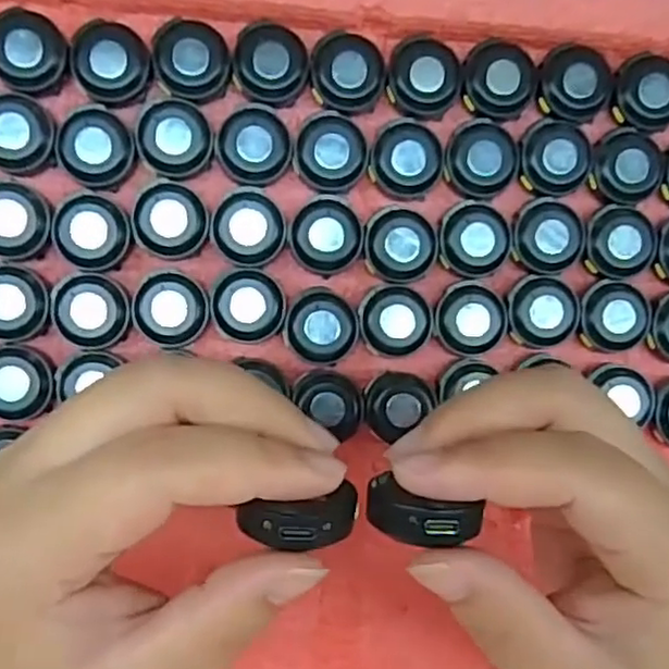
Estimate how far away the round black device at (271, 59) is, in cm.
28.1
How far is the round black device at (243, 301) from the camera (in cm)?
28.9
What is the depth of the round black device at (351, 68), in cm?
28.4
